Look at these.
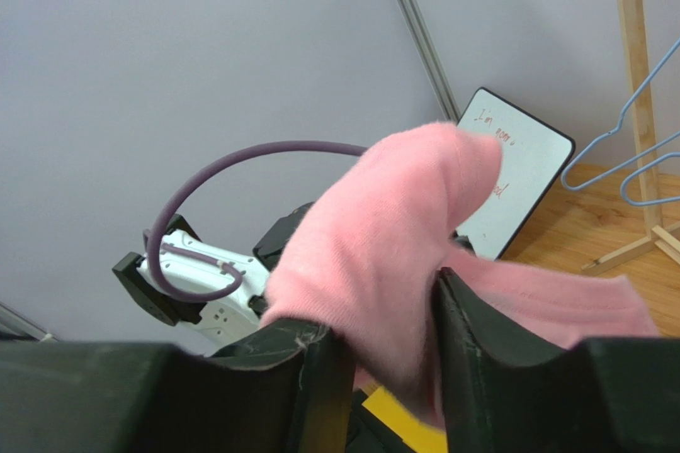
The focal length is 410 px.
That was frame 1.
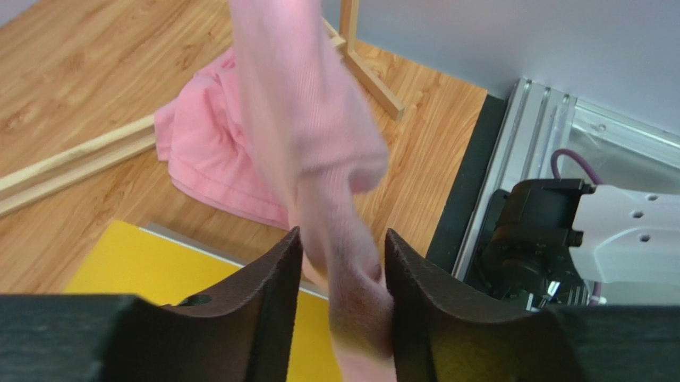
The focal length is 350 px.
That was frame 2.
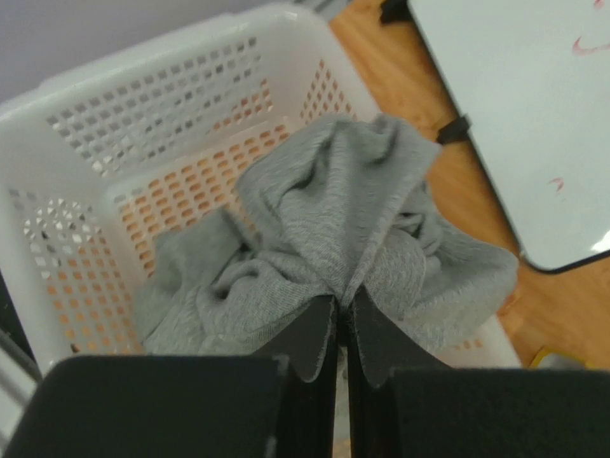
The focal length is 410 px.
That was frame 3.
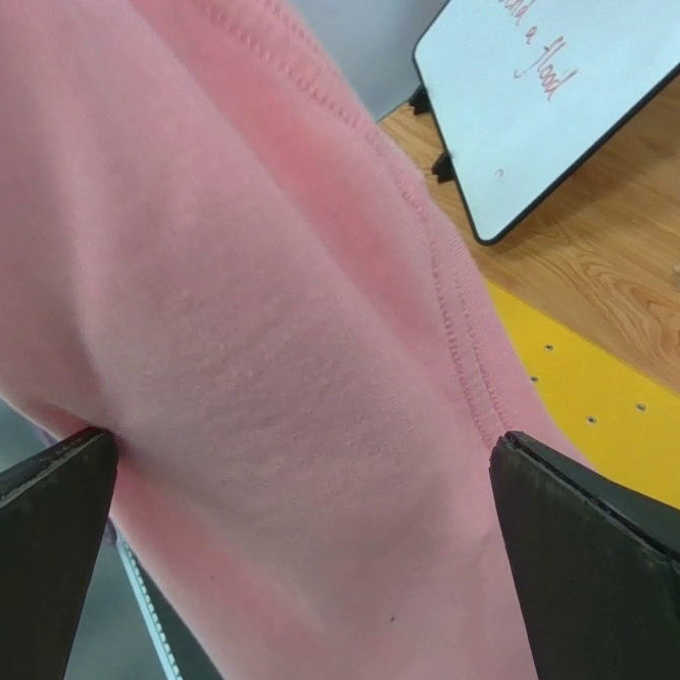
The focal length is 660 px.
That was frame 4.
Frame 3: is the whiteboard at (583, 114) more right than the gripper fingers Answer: yes
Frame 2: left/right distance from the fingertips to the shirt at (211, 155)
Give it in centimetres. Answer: In the left-right direction, the shirt at (211, 155) is displaced from the claw by 16.7 centimetres to the left.
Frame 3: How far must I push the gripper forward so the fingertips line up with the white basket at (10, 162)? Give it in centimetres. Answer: Only counting the approach direction, the white basket at (10, 162) is forward of the fingertip plane by 13.2 centimetres.
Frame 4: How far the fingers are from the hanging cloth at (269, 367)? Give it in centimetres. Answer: The Euclidean distance from the gripper fingertips to the hanging cloth at (269, 367) is 3.0 centimetres.
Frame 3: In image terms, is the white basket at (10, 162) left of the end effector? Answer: yes
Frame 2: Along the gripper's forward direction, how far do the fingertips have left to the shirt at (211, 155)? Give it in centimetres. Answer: Counting only the direction the gripper points, the shirt at (211, 155) is ahead of the jaw tips by 22.8 centimetres.
